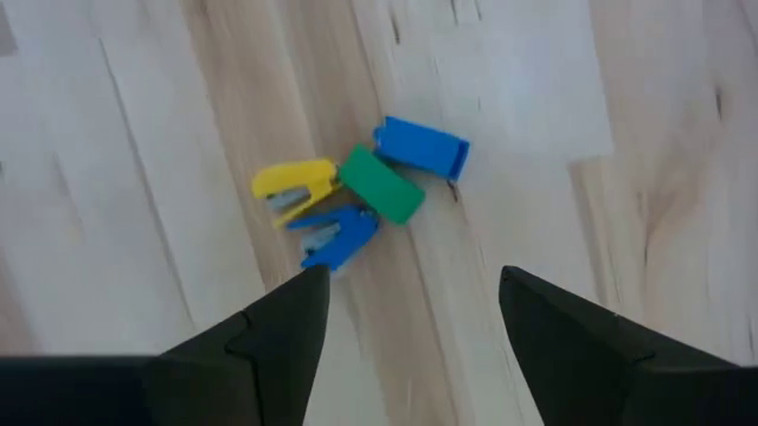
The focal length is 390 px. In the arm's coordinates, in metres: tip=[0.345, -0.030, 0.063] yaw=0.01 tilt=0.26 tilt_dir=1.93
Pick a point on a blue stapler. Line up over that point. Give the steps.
Blue stapler: at (411, 143)
Going straight down, the gripper lands at: (416, 236)
Offset right in the picture: about -0.003 m
Offset up in the picture: about 0.042 m
Picture right, in the arm's axes = (cos(yaw), sin(yaw)) = (cos(0.01), sin(0.01)) = (1.000, 0.010)
Picture up, in the arm's axes = (-sin(yaw), cos(yaw)) = (-0.010, 1.000)
Move = offset right * picture right + offset up * picture up = -0.003 * (1.000, 0.010) + 0.042 * (-0.010, 1.000) = (-0.003, 0.042) m
New position = tip + move = (0.345, -0.030) + (-0.003, 0.042) = (0.342, 0.012) m
Length of the move = sqrt((-0.003)^2 + 0.042^2) = 0.042 m
Lined up before the move (within 0.02 m)? 0.042 >= 0.02, so no
